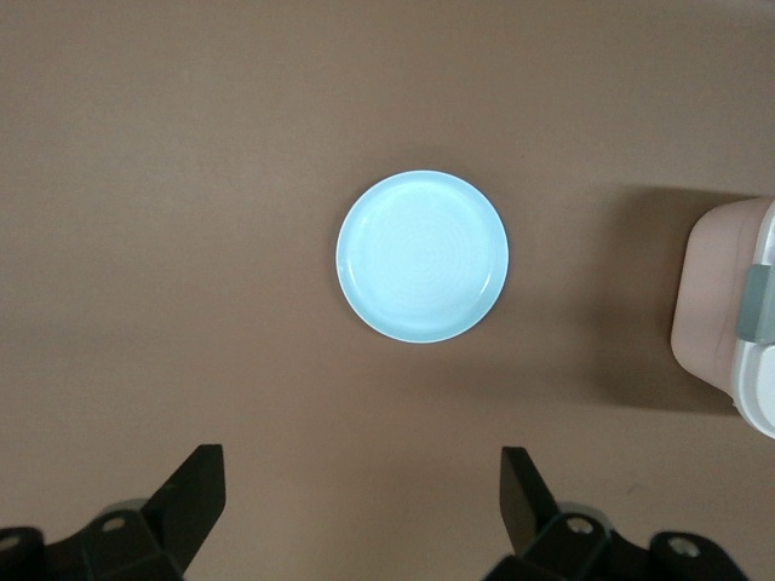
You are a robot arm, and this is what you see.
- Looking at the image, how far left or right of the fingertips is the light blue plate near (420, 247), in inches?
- 1.7 in to the right
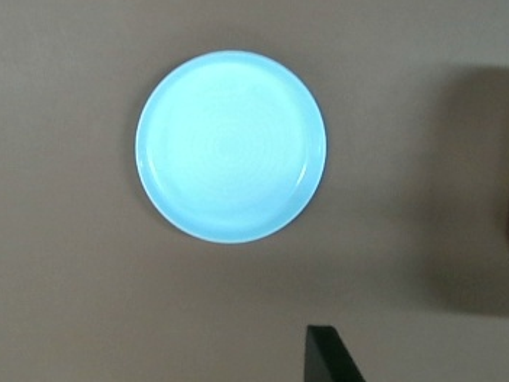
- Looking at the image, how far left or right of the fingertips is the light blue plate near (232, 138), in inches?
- 2.7 in to the right
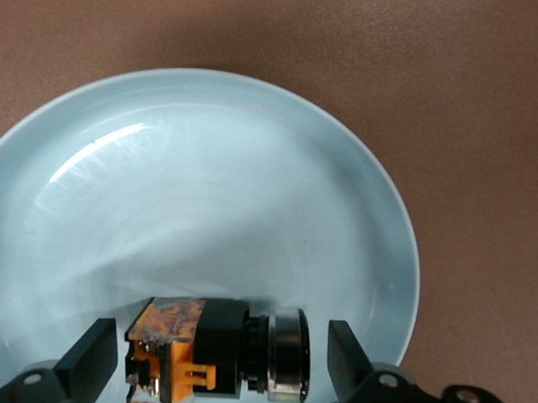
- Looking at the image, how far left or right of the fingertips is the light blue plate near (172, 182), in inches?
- 0.7 in to the left
